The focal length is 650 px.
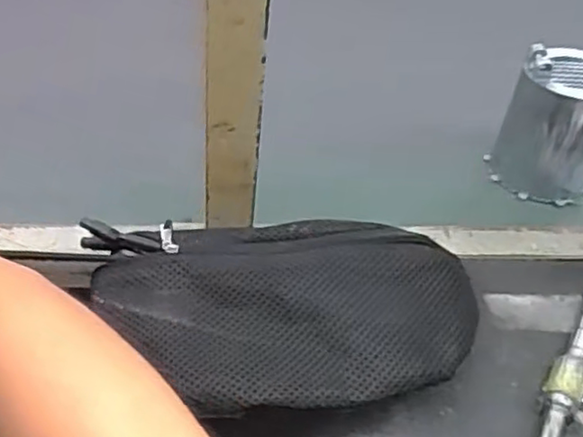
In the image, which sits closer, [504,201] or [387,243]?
[387,243]

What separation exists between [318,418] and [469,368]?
0.120 metres

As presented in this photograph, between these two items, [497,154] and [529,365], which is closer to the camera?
[529,365]

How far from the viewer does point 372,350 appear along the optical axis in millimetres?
419

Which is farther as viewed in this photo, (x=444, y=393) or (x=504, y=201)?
(x=504, y=201)

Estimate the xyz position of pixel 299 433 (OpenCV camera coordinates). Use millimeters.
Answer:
(4, 141, 430)

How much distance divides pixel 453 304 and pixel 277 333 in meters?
0.123

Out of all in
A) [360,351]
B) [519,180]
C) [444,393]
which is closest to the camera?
[360,351]

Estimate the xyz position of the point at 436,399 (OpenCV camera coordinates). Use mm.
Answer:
(98, 124, 461)

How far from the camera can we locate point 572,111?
571 mm

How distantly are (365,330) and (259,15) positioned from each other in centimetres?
21.0

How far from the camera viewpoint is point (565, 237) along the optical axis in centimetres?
59.0

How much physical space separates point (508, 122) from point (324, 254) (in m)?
0.277

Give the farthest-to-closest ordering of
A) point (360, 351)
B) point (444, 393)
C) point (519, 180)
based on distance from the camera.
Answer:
point (519, 180) → point (444, 393) → point (360, 351)

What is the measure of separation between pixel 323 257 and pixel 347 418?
10.8 centimetres

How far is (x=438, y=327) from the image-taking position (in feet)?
1.440

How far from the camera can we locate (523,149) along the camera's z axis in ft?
2.003

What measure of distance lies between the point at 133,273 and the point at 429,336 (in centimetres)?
19.9

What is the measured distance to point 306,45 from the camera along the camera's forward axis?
1.569 meters

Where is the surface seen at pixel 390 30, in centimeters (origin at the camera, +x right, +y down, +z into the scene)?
(20.6, -39.7, 138.7)

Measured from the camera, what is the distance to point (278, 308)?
1.400 feet

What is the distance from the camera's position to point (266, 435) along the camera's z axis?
1.404 feet

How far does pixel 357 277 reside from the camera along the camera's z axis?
0.439 m
